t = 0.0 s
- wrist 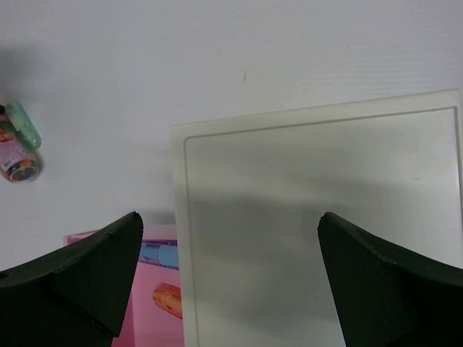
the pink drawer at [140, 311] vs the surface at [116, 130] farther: the surface at [116, 130]
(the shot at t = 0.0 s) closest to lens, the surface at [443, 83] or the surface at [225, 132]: the surface at [225, 132]
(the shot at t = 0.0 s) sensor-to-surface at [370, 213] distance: 17 cm
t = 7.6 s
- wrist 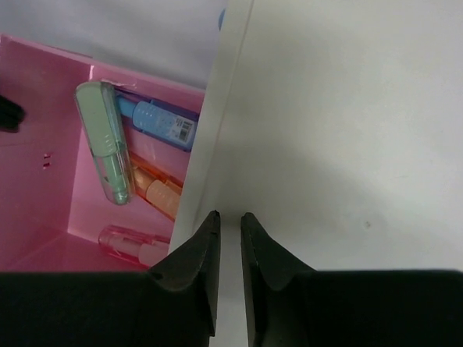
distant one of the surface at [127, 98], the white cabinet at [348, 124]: the surface at [127, 98]
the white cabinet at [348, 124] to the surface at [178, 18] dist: 21 cm
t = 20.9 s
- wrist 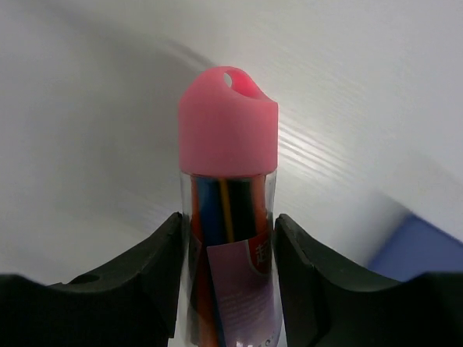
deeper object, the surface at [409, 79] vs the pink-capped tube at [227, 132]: the surface at [409, 79]
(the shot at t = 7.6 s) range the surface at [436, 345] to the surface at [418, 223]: 13 cm
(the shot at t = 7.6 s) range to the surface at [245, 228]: 12 cm
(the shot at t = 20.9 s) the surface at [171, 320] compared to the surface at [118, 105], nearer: the surface at [171, 320]
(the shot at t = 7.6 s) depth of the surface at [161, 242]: 24 cm
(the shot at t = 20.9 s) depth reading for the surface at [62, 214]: 20 cm
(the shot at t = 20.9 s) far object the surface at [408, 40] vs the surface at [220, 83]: the surface at [408, 40]
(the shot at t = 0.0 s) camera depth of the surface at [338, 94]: 32 cm
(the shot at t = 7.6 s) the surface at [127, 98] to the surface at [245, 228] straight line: 14 cm
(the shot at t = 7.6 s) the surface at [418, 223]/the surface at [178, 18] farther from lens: the surface at [178, 18]
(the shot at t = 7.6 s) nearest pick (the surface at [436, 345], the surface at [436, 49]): the surface at [436, 345]
